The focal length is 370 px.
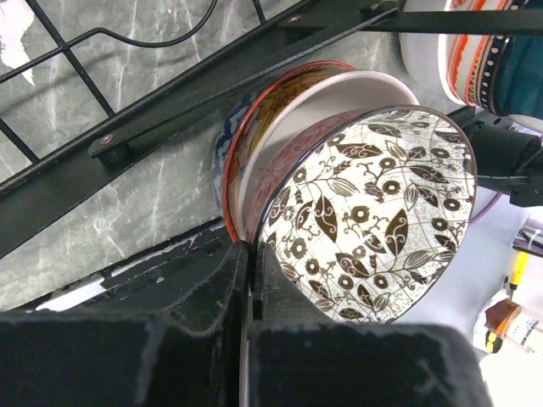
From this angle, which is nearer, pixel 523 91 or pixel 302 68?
pixel 302 68

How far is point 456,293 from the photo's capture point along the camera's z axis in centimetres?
56.3

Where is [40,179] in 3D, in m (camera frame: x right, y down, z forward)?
(-0.090, -0.009, 0.141)

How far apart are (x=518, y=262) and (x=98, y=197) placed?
774mm

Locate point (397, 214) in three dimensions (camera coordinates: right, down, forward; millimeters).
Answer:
(69, 6, 200)

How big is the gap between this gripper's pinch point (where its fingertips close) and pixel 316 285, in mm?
65

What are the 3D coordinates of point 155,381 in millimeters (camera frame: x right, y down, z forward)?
(-10, 16, 32)

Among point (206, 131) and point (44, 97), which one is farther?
point (206, 131)

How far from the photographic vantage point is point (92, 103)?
0.175 metres

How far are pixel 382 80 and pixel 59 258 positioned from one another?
0.607ft

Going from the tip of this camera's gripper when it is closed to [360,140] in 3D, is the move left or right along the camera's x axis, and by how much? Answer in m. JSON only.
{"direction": "right", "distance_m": 0.050}

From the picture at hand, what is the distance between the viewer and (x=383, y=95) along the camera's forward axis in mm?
179

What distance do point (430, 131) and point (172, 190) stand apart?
14.2cm

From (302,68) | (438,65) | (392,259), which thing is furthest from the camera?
(438,65)

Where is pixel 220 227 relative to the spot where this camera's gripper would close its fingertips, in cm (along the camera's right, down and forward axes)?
(-2.8, -0.2, 9.5)

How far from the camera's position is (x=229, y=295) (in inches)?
3.52

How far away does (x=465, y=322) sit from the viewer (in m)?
0.644

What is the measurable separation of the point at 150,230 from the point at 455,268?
0.460 metres

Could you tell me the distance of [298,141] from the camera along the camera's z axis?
0.495ft

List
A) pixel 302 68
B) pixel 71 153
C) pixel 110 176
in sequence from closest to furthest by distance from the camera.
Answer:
pixel 110 176
pixel 71 153
pixel 302 68

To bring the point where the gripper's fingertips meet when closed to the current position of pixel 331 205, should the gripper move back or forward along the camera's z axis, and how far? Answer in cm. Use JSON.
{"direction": "forward", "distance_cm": 5.6}

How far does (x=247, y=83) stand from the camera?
12.6 cm

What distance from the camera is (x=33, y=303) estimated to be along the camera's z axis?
190 mm

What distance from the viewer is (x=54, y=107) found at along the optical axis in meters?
0.166

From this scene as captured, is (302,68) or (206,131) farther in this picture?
(206,131)

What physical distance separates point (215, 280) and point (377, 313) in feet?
0.392

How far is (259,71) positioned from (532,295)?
97.2 centimetres
